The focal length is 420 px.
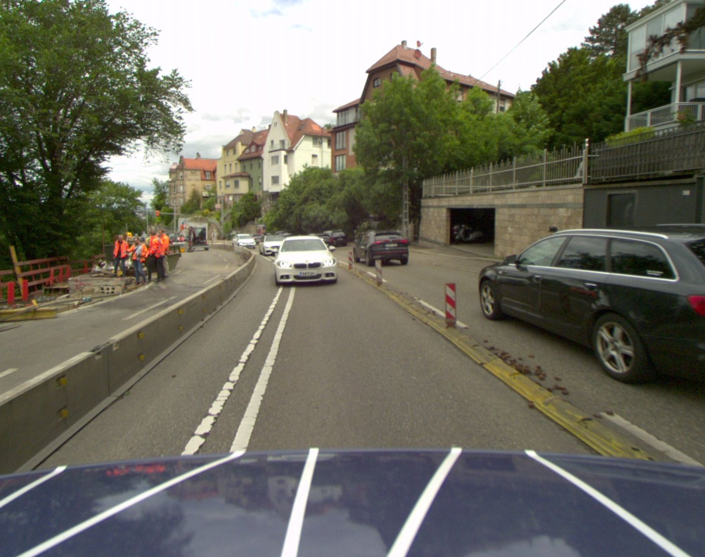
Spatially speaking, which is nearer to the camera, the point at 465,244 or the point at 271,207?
the point at 465,244

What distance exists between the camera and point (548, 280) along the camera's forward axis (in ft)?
18.5

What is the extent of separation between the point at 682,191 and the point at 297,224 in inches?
1785

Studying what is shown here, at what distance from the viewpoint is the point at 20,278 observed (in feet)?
50.2

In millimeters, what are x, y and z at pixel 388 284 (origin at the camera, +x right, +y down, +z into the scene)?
(998, 132, 12788)

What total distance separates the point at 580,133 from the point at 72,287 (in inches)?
1280

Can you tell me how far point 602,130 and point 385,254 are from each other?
21.4 m

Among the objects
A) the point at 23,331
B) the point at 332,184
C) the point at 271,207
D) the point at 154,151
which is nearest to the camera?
the point at 23,331

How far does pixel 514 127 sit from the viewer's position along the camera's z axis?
32996mm

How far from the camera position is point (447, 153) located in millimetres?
29316

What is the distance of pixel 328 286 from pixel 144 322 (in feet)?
19.1

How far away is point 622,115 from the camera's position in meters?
27.0

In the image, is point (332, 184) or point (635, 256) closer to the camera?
point (635, 256)

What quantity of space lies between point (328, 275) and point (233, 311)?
432 cm

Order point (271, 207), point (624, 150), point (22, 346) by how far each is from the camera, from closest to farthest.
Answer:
point (22, 346) < point (624, 150) < point (271, 207)

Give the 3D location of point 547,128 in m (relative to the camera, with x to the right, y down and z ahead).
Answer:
(17.34, -13.64, 38.66)

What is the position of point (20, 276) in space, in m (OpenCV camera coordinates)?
(-12.98, -0.06, 15.30)

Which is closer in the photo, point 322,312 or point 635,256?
point 635,256

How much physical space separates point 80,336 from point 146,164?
65.3 feet

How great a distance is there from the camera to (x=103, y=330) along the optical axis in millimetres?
7575

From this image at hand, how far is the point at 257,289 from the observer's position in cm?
1273

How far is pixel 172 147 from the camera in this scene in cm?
2254

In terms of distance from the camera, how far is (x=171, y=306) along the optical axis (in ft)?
32.4
